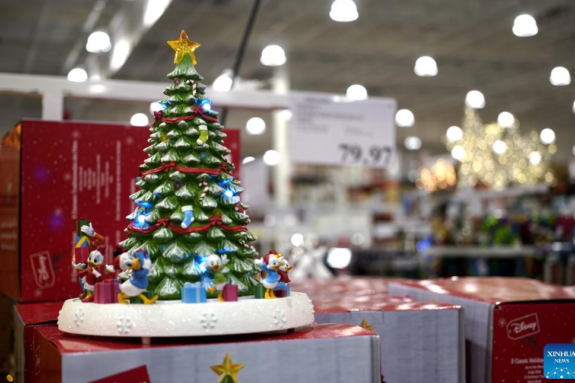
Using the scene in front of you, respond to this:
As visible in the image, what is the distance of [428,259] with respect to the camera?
870 centimetres

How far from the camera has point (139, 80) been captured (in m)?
15.3

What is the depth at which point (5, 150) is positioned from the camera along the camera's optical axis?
9.65ft

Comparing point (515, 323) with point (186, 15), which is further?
point (186, 15)

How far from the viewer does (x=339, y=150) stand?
4.57 m

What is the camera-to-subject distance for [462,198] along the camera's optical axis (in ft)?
31.3

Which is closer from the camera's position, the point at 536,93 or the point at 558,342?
the point at 558,342

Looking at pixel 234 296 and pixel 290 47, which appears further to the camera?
pixel 290 47

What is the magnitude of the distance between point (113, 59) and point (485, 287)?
9.34m

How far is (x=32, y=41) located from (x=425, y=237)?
7205mm

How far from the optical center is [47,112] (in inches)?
120

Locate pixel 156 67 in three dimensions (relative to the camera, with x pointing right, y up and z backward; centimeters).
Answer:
(-251, 238, -1437)

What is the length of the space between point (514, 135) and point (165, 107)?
9.52m

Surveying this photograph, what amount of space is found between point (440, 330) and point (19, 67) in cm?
1352

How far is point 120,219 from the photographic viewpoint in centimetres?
270

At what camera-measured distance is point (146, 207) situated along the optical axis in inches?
73.8

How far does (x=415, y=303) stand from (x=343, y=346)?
71 centimetres

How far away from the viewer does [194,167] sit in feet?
6.12

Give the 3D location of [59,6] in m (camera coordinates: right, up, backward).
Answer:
(-3.20, 2.60, -10.47)

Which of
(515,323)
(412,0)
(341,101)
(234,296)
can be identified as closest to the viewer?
(234,296)

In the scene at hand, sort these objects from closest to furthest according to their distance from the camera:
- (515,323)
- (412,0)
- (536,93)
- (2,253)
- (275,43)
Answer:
(515,323), (2,253), (412,0), (275,43), (536,93)

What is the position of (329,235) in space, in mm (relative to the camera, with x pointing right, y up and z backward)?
(707, -742, -12704)

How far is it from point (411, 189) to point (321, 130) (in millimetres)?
10429
